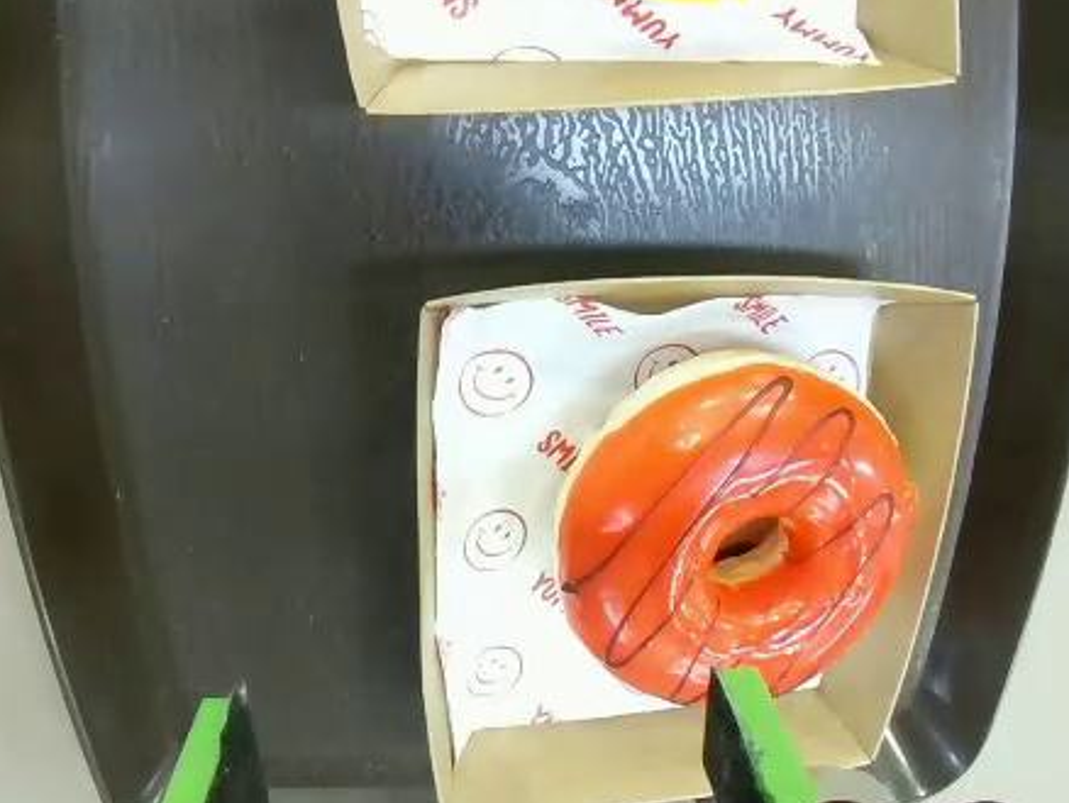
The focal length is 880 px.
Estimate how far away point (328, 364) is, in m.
0.217
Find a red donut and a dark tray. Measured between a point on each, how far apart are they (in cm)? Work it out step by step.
Red donut: at (740, 504), depth: about 19.7 cm
Dark tray: at (215, 247), depth: about 20.4 cm
Gap in the image plane: about 13.8 cm
Depth gap = 20.4 - 19.7 = 0.7 cm
Distance = sqrt(gap in the image plane^2 + depth gap^2) = sqrt(13.8^2 + 0.7^2) = 13.8 cm
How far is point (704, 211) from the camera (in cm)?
21.1
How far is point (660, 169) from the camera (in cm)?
20.6
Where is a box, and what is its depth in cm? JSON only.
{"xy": [638, 760], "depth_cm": 24.7}
